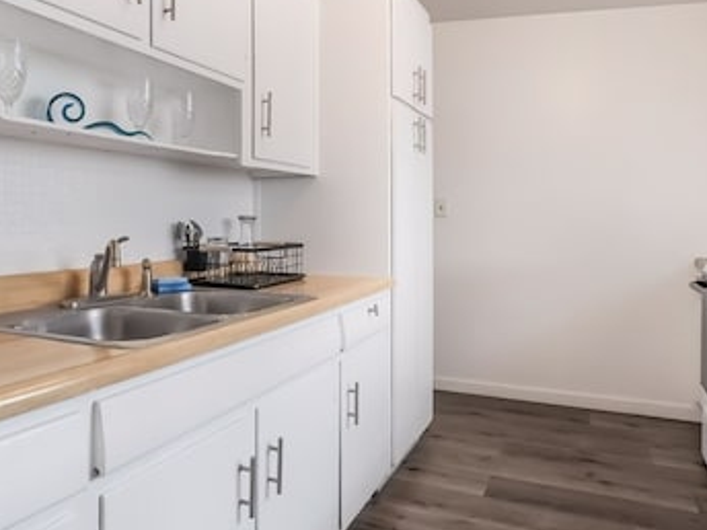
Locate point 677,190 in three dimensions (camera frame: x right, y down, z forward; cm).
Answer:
(178, -44, 374)

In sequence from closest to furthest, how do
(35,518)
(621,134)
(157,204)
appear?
(35,518), (157,204), (621,134)

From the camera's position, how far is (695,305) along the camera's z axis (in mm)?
3752

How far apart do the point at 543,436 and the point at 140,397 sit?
2.75m

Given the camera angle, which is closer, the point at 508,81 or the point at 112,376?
the point at 112,376

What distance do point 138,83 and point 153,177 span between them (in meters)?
0.36

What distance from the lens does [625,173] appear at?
3790 mm

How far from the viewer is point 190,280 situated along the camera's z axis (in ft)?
6.94

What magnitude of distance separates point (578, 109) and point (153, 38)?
2947mm

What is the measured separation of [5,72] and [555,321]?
340 cm

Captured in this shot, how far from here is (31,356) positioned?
0.99 metres

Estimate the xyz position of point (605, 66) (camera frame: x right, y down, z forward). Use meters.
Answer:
(1.45, -1.18, 3.77)

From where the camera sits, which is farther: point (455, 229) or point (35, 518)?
point (455, 229)

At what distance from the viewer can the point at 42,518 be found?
88cm

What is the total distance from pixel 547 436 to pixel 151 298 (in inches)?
92.5

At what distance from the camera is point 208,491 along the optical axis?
1.31 metres

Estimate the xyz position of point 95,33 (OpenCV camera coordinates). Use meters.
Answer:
(-0.63, -0.56, 1.37)

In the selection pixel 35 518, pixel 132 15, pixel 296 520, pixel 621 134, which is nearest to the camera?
pixel 35 518

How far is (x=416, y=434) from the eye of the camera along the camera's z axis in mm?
3065

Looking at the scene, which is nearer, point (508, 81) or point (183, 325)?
point (183, 325)

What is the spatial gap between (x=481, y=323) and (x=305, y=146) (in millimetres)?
2023

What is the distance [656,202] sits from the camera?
3768 mm

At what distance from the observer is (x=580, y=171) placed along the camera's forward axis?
152 inches
